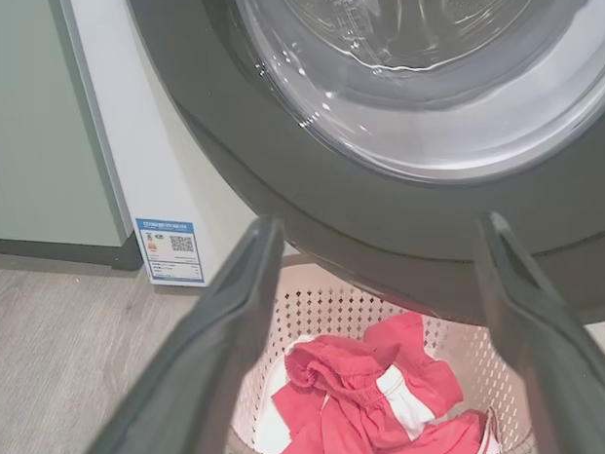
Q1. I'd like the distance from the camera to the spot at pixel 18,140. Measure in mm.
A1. 588

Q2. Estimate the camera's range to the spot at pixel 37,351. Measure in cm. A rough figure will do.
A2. 69

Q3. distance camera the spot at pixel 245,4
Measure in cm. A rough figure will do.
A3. 43

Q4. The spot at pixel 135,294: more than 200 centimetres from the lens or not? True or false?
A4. false

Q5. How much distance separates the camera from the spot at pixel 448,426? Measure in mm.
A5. 492

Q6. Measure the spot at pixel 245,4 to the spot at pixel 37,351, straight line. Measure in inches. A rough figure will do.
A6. 21

